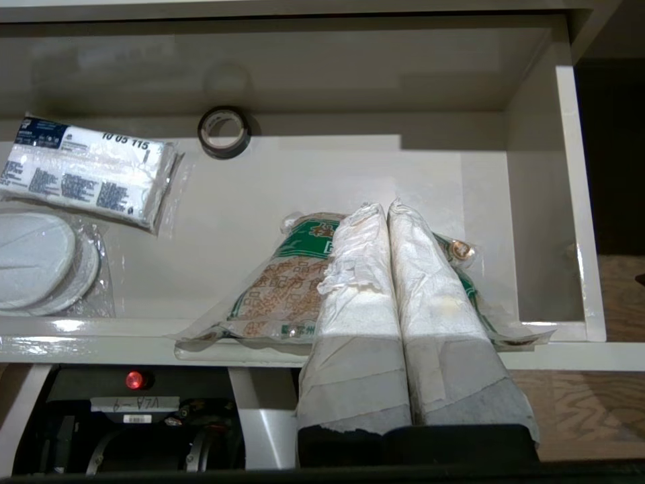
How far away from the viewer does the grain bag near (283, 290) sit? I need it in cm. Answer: 33.7 centimetres
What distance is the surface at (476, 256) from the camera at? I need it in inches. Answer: 19.1 inches
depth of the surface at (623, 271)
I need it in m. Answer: 0.844 metres
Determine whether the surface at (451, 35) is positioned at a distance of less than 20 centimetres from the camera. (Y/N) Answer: N
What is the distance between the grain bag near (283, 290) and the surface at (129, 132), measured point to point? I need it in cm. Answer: 35.7 centimetres
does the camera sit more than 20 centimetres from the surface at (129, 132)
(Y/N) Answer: Y
